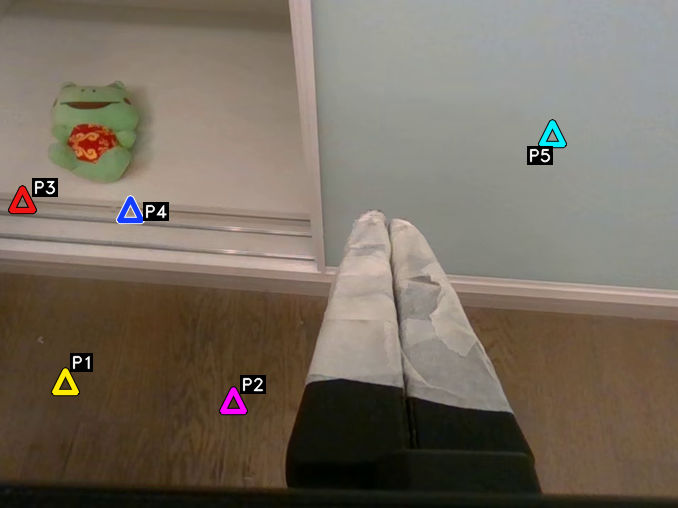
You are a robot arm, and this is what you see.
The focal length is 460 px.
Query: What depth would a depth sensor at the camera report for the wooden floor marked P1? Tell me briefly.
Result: Estimated at 0.673m.
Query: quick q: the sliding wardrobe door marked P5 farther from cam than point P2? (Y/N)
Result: N
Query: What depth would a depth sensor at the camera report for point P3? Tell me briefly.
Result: Maybe 0.729m.
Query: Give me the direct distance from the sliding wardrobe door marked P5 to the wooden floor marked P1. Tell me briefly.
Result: Estimated: 0.720m.
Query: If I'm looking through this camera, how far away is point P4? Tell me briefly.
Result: Approximately 0.725m.
